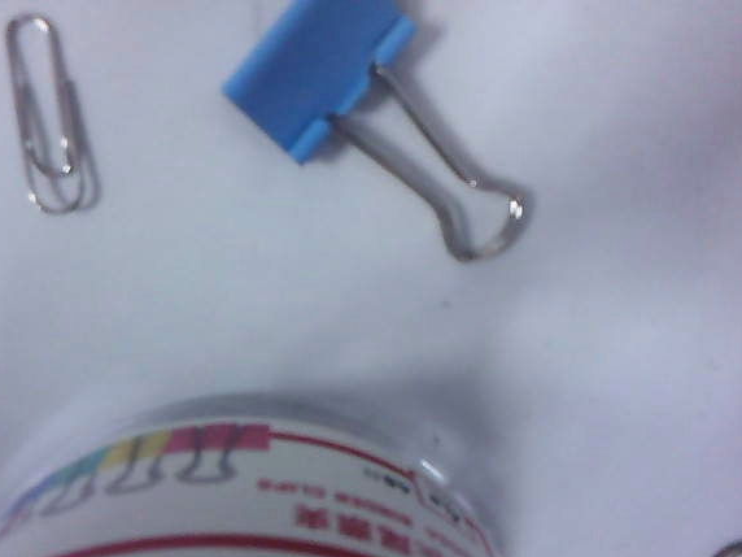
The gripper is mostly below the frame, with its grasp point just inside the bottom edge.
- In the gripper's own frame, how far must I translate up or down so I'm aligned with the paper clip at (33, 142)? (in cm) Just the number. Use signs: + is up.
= 5.7
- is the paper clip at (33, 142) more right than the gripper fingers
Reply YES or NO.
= NO
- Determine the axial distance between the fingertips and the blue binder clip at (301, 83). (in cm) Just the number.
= 2.4
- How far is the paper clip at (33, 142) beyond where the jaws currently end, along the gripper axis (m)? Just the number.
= 0.025
